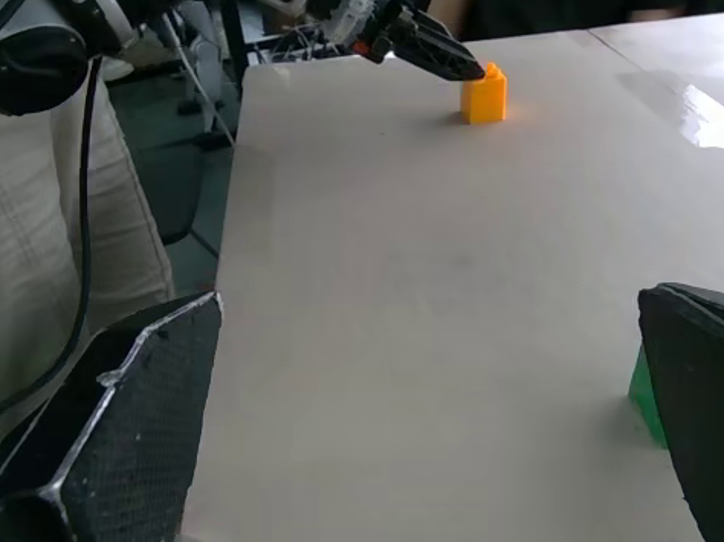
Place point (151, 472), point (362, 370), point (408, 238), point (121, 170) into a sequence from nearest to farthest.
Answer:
1. point (151, 472)
2. point (362, 370)
3. point (408, 238)
4. point (121, 170)

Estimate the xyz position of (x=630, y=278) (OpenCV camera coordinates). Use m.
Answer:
(0.149, 0.004, 0.329)

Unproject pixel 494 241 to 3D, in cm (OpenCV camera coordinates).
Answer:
(8.1, -1.8, 36.6)

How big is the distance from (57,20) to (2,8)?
1.08 inches

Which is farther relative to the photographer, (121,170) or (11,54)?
(121,170)

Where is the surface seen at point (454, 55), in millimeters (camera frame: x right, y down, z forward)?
(70, -163, 446)

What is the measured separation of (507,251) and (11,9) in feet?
0.966

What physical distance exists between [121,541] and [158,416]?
1.5 centimetres

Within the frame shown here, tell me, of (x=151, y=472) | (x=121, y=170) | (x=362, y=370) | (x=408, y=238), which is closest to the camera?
(x=151, y=472)

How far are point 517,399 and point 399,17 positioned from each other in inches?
11.27

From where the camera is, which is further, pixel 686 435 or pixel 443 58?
pixel 443 58

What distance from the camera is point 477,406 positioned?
0.267 meters

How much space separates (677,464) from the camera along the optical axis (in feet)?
0.286

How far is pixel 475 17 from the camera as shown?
2.979 feet

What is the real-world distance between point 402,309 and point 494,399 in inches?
3.03

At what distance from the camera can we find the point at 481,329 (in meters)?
0.307

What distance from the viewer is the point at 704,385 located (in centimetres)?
7.7

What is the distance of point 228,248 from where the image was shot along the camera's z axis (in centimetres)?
38.5

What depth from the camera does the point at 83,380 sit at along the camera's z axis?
69mm

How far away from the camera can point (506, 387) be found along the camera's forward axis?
274 millimetres

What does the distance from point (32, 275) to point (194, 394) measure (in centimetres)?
53.4

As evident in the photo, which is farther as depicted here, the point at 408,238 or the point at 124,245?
the point at 124,245

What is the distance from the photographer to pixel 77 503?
0.203ft
